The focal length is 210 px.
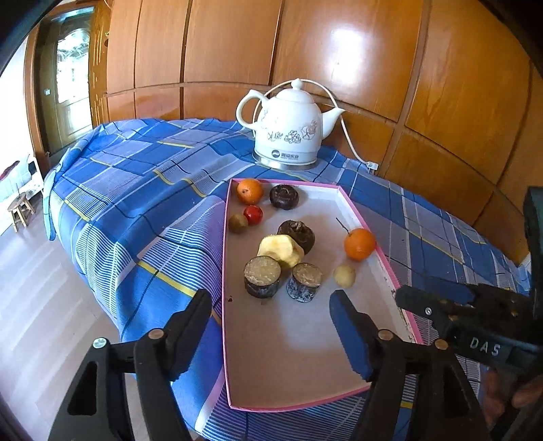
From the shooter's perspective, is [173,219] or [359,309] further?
[173,219]

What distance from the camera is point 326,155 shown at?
21.21 inches

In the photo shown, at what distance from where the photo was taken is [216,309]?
7.14 inches

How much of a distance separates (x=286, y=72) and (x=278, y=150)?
30.0 cm

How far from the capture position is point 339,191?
1.110ft

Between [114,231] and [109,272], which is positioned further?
[114,231]

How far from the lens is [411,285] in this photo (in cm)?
24.6

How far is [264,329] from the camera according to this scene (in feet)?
0.593

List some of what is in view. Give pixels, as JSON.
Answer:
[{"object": "small wooden stool", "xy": [20, 202]}, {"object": "varnished wood panelling", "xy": [350, 37]}, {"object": "glazed door", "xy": [70, 78]}, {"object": "pink-rimmed tray", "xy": [225, 271]}]

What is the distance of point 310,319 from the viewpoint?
19.4cm

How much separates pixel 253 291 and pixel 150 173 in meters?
0.303

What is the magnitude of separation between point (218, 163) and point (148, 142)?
30.5 centimetres

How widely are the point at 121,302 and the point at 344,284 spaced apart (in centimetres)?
24.7

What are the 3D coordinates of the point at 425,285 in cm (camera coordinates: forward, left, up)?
(25.0, -23.9, -7.5)

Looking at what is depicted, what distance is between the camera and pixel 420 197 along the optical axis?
462 millimetres

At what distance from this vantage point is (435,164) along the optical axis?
1.379 feet

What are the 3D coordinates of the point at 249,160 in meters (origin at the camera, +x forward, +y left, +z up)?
(0.436, 0.045, 0.166)

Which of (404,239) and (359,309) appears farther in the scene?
(404,239)
